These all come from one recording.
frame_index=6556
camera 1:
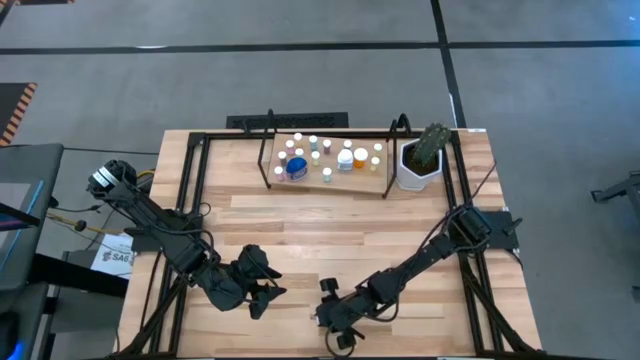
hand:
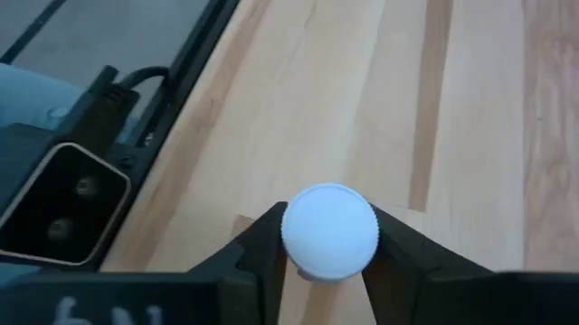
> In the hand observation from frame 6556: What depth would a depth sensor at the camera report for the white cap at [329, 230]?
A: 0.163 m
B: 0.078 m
B: 0.078 m
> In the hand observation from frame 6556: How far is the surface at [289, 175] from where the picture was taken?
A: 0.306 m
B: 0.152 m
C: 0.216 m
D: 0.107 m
B: 0.152 m
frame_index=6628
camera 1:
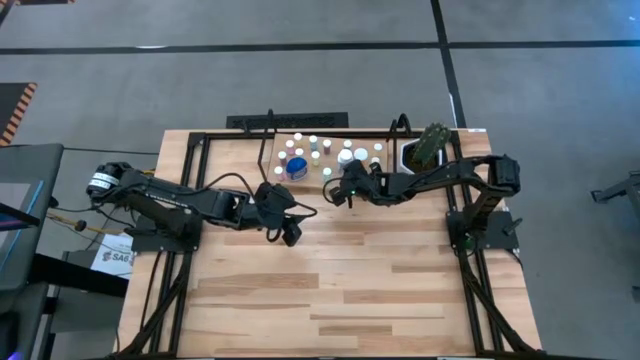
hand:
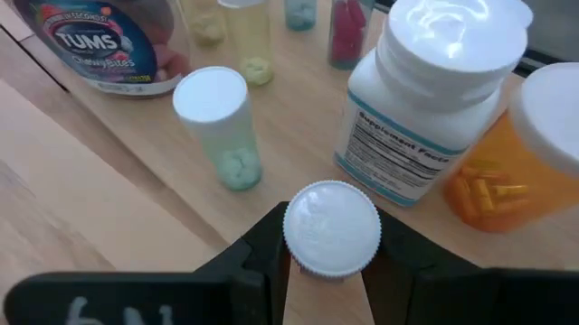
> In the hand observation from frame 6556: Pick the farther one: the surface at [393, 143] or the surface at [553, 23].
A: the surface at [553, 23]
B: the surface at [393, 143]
A: the surface at [553, 23]
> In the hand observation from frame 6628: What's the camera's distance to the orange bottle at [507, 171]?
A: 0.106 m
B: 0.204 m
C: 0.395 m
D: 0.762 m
A: 0.106 m
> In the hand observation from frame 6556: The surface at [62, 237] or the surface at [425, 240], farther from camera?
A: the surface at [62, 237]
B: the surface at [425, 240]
A: the surface at [62, 237]
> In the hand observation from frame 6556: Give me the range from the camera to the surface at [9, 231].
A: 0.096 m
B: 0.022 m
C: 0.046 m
A: 0.096 m
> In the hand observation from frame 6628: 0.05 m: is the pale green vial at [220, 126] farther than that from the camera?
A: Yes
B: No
A: Yes
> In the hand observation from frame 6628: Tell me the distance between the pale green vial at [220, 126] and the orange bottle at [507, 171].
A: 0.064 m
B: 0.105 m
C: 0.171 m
B: 0.105 m
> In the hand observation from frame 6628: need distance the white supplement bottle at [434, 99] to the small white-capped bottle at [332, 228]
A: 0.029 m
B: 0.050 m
B: 0.050 m
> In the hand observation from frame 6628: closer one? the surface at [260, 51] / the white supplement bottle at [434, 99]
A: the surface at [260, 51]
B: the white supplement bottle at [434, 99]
B: the white supplement bottle at [434, 99]
